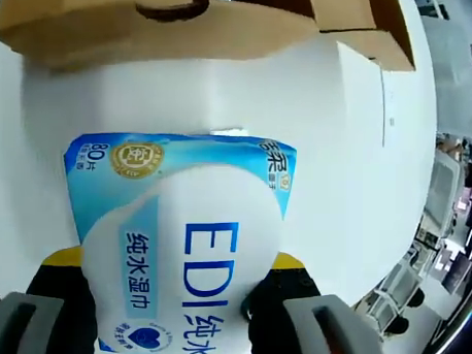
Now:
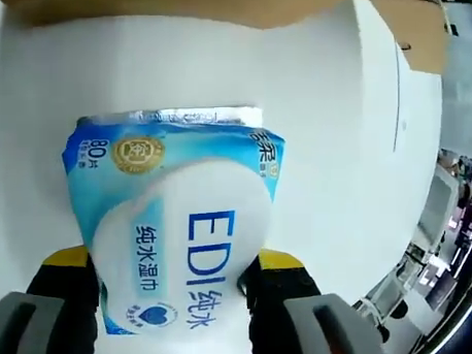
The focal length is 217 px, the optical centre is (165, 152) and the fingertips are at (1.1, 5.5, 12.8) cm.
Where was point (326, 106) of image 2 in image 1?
[307, 117]
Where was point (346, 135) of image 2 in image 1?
[330, 138]
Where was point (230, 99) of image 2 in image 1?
[219, 122]
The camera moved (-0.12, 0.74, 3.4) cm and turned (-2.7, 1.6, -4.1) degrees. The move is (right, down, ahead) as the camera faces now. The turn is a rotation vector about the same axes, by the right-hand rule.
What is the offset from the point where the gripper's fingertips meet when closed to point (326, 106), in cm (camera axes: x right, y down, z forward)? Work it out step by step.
Same point in image 1: (307, 117)
Lens distortion: too large to triangulate
Estimated depth ≈ 14.7 cm
Right of the camera ≈ 13.8 cm
Down from the camera ≈ -3.9 cm
From the fingertips = (right, down, depth) - fingertips = (13.8, -3.9, 14.7) - (1.1, 5.5, 12.8) = (12.7, -9.4, 1.9) cm
Between the fingers? no
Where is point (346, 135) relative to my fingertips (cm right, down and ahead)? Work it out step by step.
Same point in image 1: (330, 138)
Lens distortion: too large to triangulate
Estimated depth ≈ 15.8 cm
Right of the camera ≈ 17.7 cm
Down from the camera ≈ -1.7 cm
From the fingertips = (right, down, depth) - fingertips = (17.7, -1.7, 15.8) - (1.1, 5.5, 12.8) = (16.6, -7.2, 3.0) cm
Between the fingers? no
